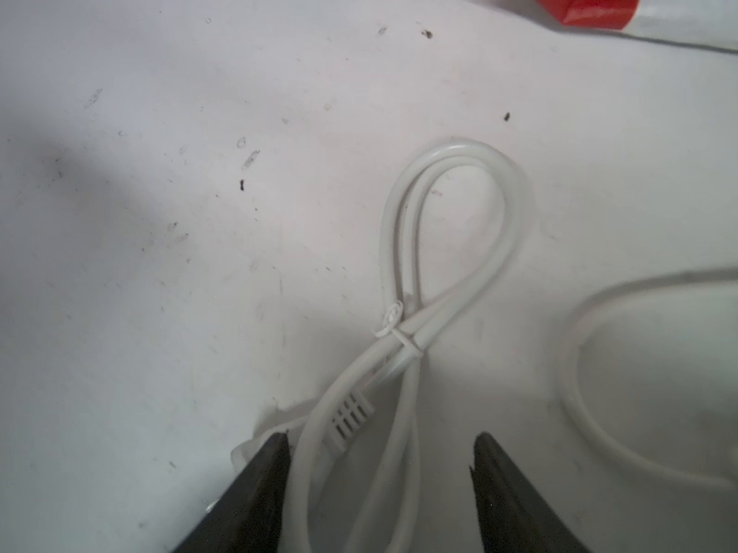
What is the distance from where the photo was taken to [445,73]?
0.145 meters

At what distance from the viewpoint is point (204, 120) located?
0.150 m

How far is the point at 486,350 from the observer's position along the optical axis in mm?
112

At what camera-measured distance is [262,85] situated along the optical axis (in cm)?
15.3

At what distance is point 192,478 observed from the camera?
0.111 meters

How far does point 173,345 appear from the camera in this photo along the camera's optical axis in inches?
4.85

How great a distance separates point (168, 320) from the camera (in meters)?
0.126

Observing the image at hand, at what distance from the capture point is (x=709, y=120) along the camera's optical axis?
4.97 inches

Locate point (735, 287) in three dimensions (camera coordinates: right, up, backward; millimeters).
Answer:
(135, -4, -108)

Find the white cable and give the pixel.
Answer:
[454, 149]

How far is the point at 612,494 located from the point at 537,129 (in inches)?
5.19

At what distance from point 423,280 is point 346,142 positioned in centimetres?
6.9

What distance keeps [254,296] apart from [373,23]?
14.1 cm

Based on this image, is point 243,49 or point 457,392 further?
point 243,49

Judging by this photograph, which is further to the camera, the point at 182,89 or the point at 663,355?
the point at 182,89

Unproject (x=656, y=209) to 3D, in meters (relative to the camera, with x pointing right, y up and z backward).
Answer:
(0.116, 0.025, -0.119)

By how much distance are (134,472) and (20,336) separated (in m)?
0.072
